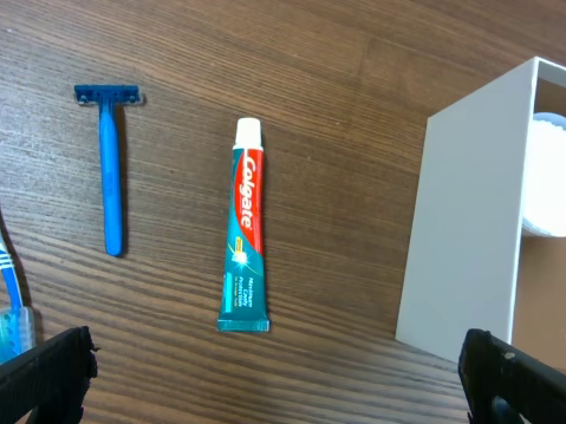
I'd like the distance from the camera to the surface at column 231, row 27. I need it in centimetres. 28.8 cm
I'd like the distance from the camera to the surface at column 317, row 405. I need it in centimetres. 27.0 cm
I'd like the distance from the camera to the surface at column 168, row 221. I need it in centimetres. 26.0 cm
